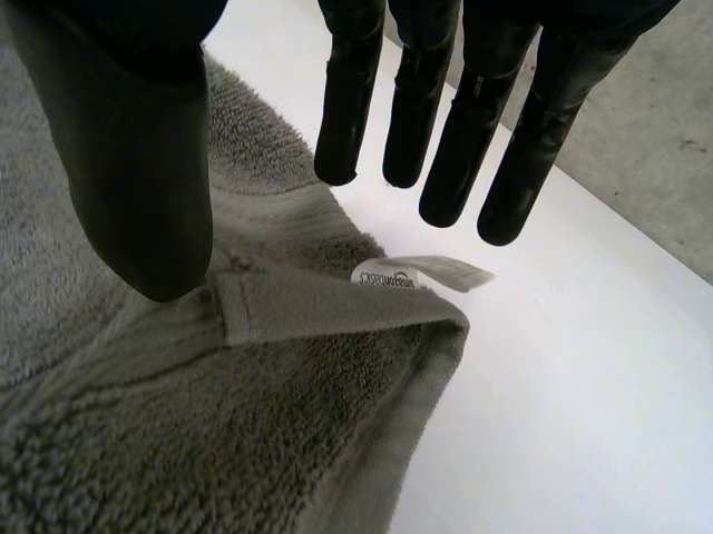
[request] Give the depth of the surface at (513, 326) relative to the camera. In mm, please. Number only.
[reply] 322
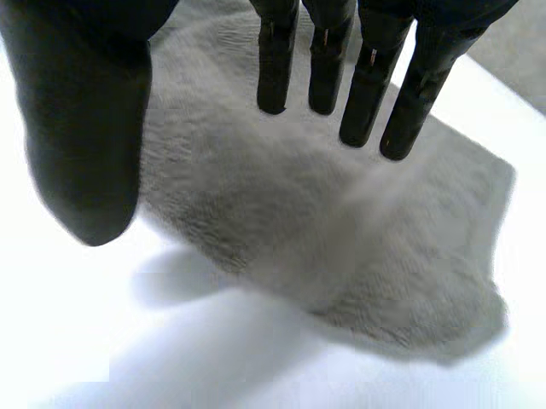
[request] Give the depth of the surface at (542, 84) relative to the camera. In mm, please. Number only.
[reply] 533
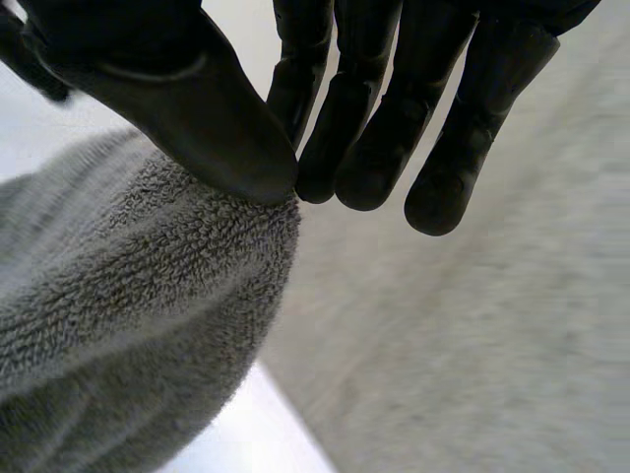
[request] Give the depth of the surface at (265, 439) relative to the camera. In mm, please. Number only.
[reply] 603
